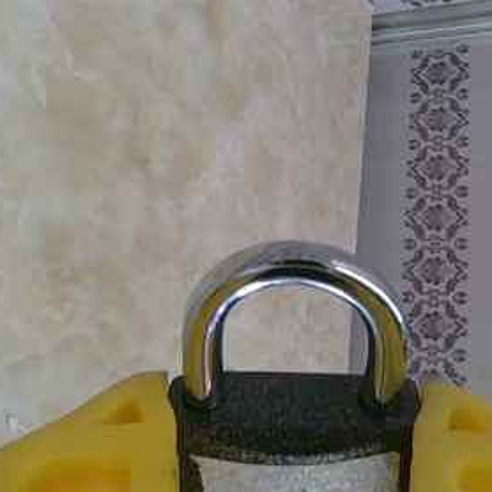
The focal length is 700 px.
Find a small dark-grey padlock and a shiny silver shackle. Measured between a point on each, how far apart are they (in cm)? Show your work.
Small dark-grey padlock: at (294, 461), depth ≈ 8.3 cm
Shiny silver shackle: at (275, 264), depth ≈ 8.1 cm
Gap in the image plane ≈ 2.4 cm
Depth gap = 8.3 − 8.1 = 0.2 cm
Total distance = √(gap in the image plane² + depth gap²) = √(2.4² + 0.2²) = 2.4 cm
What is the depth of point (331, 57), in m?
0.693
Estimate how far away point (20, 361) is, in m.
0.301
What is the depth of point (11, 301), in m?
0.298
